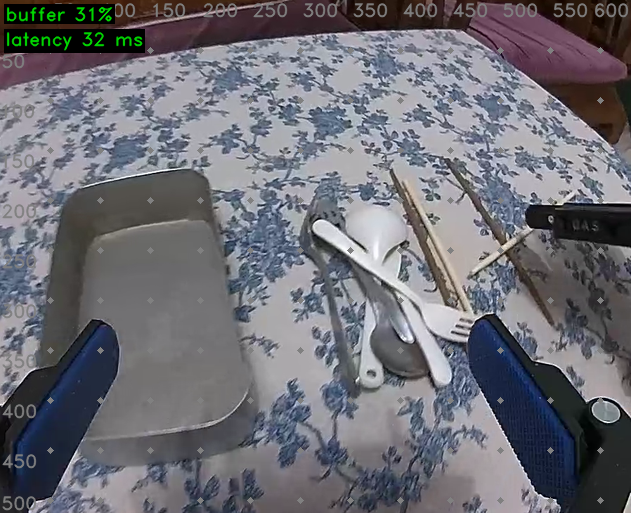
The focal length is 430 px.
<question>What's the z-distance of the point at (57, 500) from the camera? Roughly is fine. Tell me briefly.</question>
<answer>The point at (57, 500) sits 8 inches from the camera.</answer>
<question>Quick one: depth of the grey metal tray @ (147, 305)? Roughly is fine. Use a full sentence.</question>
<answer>The estimated depth of the grey metal tray @ (147, 305) from the camera is 12 inches.</answer>
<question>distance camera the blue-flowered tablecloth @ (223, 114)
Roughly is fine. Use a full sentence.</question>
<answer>Measured from the camera, the blue-flowered tablecloth @ (223, 114) is 19 inches away.</answer>
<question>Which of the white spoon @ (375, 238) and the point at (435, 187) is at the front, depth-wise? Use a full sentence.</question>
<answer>In the depth comparison of the white spoon @ (375, 238) and the point at (435, 187), the closer one is the white spoon @ (375, 238).</answer>
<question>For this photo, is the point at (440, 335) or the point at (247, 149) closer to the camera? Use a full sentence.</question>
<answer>Comparing how far the point at (440, 335) and the point at (247, 149) are from the camera, the nearer is the point at (440, 335).</answer>
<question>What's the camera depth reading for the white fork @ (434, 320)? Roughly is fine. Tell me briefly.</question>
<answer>The depth at the white fork @ (434, 320) is 12 inches.</answer>
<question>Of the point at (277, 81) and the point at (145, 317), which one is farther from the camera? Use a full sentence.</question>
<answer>Checking the point at (145, 317) against the point at (277, 81), the farther from the camera turns out to be the point at (277, 81).</answer>
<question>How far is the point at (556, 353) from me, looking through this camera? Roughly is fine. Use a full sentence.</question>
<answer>From where the picture was taken, the point at (556, 353) is about 11 inches away.</answer>
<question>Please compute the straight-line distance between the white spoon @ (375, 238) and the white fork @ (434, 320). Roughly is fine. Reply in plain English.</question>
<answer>Straight-line distance, the white spoon @ (375, 238) to the white fork @ (434, 320): 3 inches.</answer>
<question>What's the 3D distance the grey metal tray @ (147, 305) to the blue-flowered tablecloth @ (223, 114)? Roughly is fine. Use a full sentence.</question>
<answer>The actual distance between the grey metal tray @ (147, 305) and the blue-flowered tablecloth @ (223, 114) is close to 11 inches.</answer>
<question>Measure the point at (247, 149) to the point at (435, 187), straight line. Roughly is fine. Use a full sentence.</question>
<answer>Measured in 3D, the distance from the point at (247, 149) to the point at (435, 187) is 8 inches.</answer>
